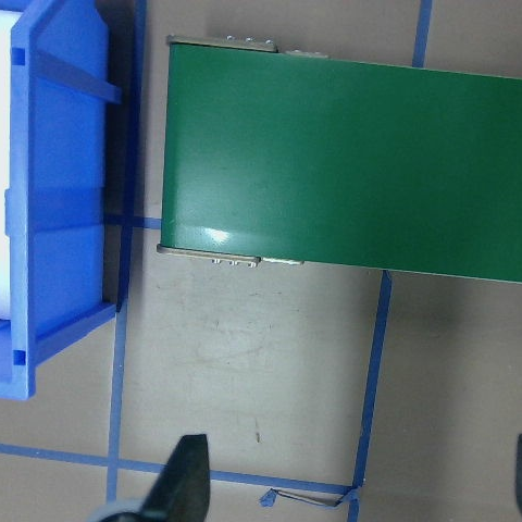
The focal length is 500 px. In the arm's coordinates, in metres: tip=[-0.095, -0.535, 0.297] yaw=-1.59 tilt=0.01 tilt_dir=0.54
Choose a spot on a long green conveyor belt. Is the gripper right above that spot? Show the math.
Long green conveyor belt: pixel (301, 158)
Going straight down, the gripper lands at: (345, 290)
Offset right in the picture: about -0.032 m
Offset up in the picture: about 0.113 m
Picture right, in the arm's axes = (cos(yaw), sin(yaw)) = (cos(-1.59), sin(-1.59)) = (-0.019, -1.000)
Picture up, in the arm's axes = (-sin(yaw), cos(yaw)) = (1.000, -0.019)
Move = offset right * picture right + offset up * picture up = -0.032 * (-0.019, -1.000) + 0.113 * (1.000, -0.019) = (0.114, 0.030) m
New position = tip + move = (-0.095, -0.535) + (0.114, 0.030) = (0.019, -0.505) m
Length of the move = sqrt(0.114^2 + 0.030^2) = 0.118 m
Lined up (within 0.02 m)? 0.118 >= 0.02, so no
